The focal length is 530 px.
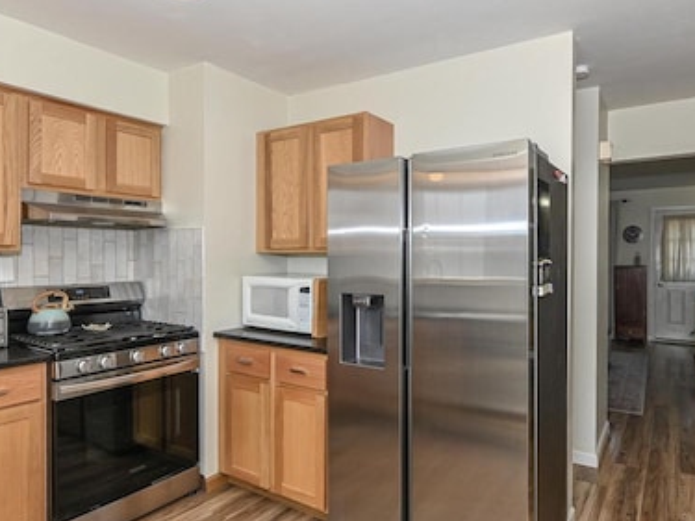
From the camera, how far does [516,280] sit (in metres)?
1.98

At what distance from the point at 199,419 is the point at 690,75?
359cm

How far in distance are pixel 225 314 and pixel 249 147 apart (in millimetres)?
1068

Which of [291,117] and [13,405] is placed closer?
[13,405]

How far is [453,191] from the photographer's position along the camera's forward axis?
2138 millimetres

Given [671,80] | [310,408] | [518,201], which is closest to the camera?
[518,201]

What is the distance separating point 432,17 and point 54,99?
196 centimetres

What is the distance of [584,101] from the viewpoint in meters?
3.47

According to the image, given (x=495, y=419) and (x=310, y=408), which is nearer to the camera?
(x=495, y=419)

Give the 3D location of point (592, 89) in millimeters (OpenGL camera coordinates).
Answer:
(1588, 1098, -3440)

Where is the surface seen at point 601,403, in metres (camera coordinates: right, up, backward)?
(1.82, -1.03, -3.71)

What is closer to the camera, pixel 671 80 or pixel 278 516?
pixel 278 516

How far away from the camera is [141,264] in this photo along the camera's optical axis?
3.45 meters

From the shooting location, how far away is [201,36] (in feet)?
9.08

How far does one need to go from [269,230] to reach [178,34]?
121 cm

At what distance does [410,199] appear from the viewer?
89.7 inches

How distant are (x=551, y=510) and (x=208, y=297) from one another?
211 centimetres

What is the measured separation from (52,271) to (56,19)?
1.33m

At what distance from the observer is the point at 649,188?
7.87m

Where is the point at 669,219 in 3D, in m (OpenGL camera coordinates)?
(5.07, 0.63, -8.21)

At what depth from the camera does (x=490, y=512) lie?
6.69 feet

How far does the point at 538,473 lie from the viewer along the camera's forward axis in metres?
2.05

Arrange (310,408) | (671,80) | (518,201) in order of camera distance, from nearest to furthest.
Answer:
(518,201) → (310,408) → (671,80)
